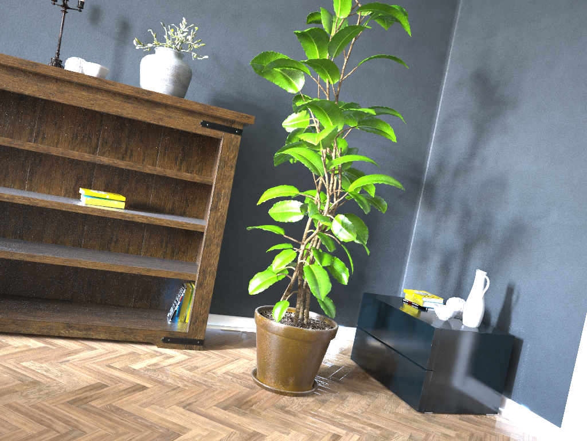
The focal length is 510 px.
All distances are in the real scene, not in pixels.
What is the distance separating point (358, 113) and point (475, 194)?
904mm

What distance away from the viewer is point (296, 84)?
2364mm

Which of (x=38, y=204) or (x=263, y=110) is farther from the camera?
(x=263, y=110)

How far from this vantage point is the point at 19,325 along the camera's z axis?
2.21 m

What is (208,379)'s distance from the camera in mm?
2163

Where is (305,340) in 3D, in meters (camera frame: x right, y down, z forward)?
(0.05, 0.46, 2.09)

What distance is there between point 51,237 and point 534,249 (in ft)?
7.79

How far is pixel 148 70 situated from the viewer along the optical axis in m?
2.35

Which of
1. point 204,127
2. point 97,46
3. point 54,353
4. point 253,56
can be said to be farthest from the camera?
point 253,56

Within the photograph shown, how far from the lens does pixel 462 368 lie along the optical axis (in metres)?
2.28

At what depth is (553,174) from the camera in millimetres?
2397

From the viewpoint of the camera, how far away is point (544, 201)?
7.94 feet

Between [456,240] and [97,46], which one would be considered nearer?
[97,46]

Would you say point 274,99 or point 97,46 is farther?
point 274,99

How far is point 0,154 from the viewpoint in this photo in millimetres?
2437

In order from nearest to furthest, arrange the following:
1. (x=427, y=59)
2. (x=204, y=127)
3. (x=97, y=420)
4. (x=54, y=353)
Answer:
(x=97, y=420) → (x=54, y=353) → (x=204, y=127) → (x=427, y=59)

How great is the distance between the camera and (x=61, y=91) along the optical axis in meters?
2.15

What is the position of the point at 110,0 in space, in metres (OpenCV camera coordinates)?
(-0.92, -1.15, 2.56)

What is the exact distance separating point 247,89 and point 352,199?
3.03 ft

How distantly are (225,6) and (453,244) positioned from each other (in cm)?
185

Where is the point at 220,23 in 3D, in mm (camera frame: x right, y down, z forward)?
(-398, -1115, 2765)

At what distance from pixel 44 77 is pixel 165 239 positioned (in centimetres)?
100

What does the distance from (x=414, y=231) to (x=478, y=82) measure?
3.26ft
